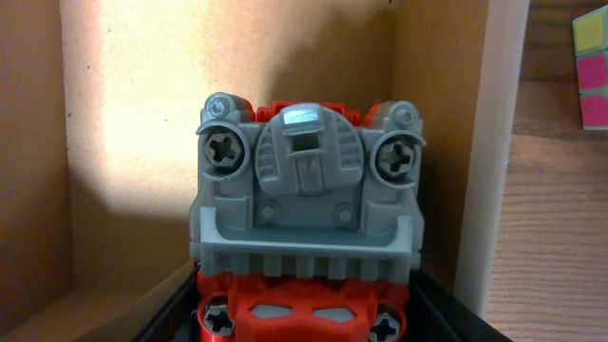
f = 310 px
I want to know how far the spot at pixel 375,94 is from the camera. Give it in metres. 0.161 m
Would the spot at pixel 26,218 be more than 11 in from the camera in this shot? No
